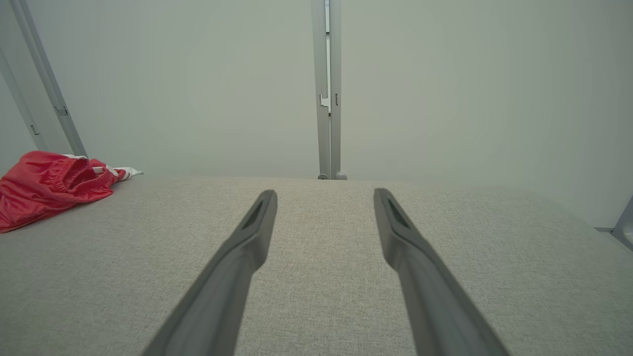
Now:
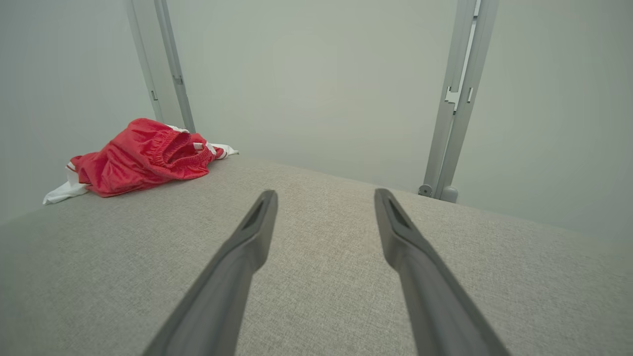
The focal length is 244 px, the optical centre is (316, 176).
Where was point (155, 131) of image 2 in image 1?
[50, 161]
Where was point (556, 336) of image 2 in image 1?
[367, 234]
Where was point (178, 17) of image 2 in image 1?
[55, 46]
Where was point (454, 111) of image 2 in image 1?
[329, 113]
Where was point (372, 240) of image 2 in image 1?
hidden
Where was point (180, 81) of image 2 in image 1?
[64, 112]
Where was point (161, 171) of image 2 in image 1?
[64, 196]
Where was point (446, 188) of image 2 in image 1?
[337, 173]
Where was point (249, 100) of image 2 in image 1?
[148, 122]
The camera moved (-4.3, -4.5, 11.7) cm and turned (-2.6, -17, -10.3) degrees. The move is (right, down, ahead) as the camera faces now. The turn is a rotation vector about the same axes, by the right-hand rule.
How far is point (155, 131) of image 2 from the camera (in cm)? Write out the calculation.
In image 1: (50, 161)
Lens distortion: too large to triangulate
Depth: about 43.7 cm
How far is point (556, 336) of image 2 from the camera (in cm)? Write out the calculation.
In image 1: (367, 234)
Lens distortion: too large to triangulate
Depth: about 18.3 cm
